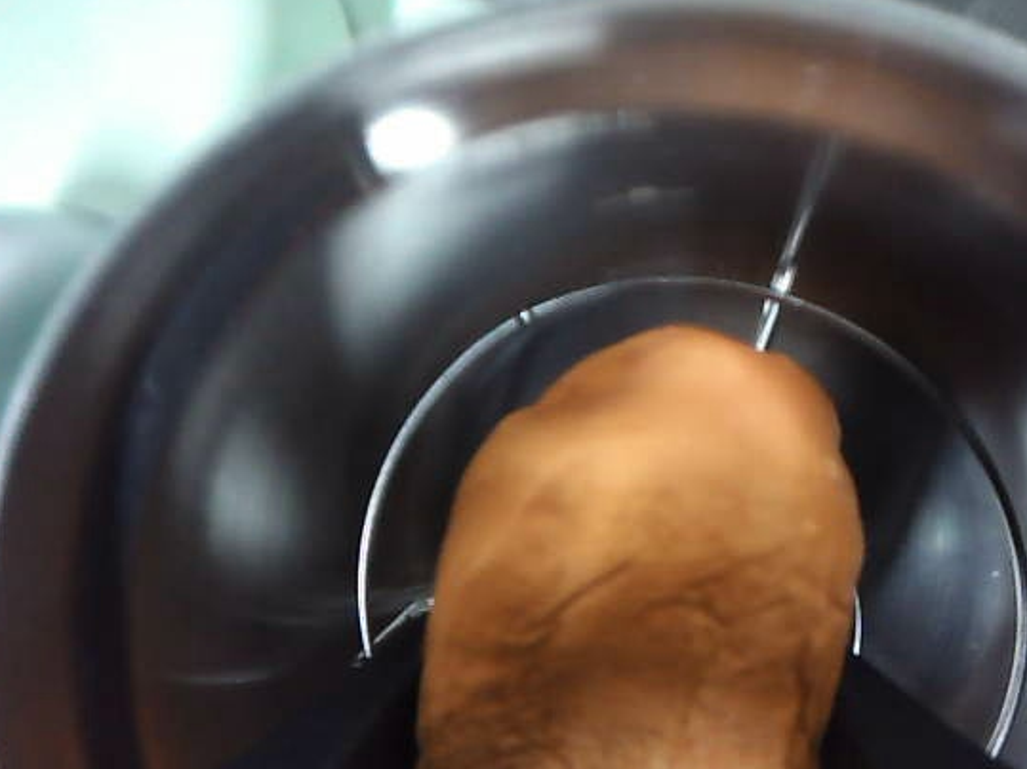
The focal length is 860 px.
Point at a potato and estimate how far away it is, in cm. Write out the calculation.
Position in the image: (646, 627)
Opposite edges: (434, 600), (848, 628)
Size in pixels = √((848 − 434)² + (628 − 600)²) = 415 px
True size ≈ 4.3 cm
Distance = focal length × true size ÷ size in pixels = 860 × 4.3 ÷ 415 = 8.9 cm
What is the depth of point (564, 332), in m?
0.140
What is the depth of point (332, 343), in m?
0.143
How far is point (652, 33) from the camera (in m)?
0.100
